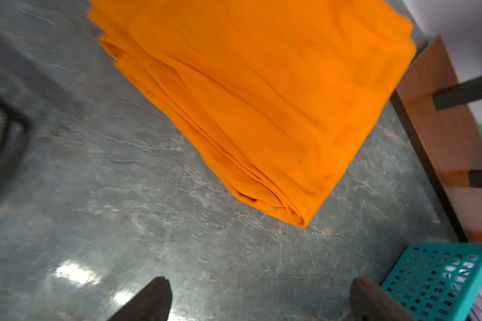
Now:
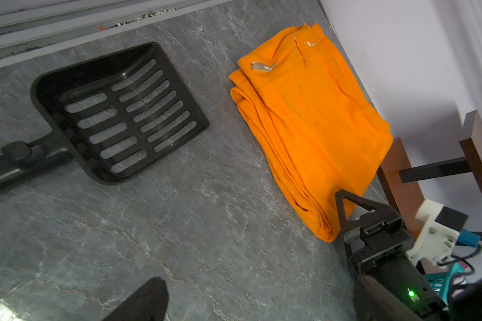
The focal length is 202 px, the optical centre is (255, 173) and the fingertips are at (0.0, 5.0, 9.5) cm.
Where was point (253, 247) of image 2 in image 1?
[185, 259]
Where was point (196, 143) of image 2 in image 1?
[63, 144]
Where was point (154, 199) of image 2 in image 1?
[16, 238]
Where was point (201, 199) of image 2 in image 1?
[91, 220]
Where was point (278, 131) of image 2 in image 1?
[190, 93]
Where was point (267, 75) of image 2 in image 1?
out of view
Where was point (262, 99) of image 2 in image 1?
[139, 45]
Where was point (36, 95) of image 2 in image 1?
out of view
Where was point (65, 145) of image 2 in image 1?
out of view
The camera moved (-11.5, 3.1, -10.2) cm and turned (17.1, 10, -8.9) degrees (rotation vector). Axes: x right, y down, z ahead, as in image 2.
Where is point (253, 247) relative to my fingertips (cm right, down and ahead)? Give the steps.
Match in image 1: (185, 259)
Lens distortion: small
Without the rotation = (185, 259) rotated by (-17.1, -10, 8.9) degrees = (100, 337)
Shift in x = 100 − 253 = -153 px
Pixels from centre = 100 − 255 = -155 px
Depth = (focal length × move right − pixels from centre × move ahead) / shift = (202 × (-11.5) − (-155) × (-10.2)) / (-153) = (-2323 − 1581) / (-153) = -3904 / (-153) = 25.5 cm
Right of the camera ≈ -0.3 cm
Down from the camera ≈ 8.8 cm
From the fingertips = (right, down, depth) − fingertips = (-0.3, 8.8, 25.5) − (0.0, 5.0, 9.5) = (-0.3, 3.8, 16.0) cm
Is that point where the fingertips would close? no
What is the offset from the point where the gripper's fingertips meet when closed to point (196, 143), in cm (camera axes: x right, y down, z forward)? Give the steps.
Match in image 1: (63, 144)
Lens distortion: small
Without the rotation = (63, 144) rotated by (-17.1, -10, 8.9) degrees = (-8, 167)
Shift in x = -8 − 196 = -204 px
Pixels from centre = -8 − 255 = -263 px
Depth = (focal length × move right − pixels from centre × move ahead) / shift = (202 × (-11.5) − (-263) × (-10.2)) / (-204) = (-2323 − 2682.6) / (-204) = -5005.6 / (-204) = 24.5 cm
Right of the camera ≈ -7.2 cm
Down from the camera ≈ -3.4 cm
From the fingertips = (right, down, depth) − fingertips = (-7.2, -3.4, 24.5) − (0.0, 5.0, 9.5) = (-7.2, -8.4, 15.0) cm
Is that point where the fingertips would close? no
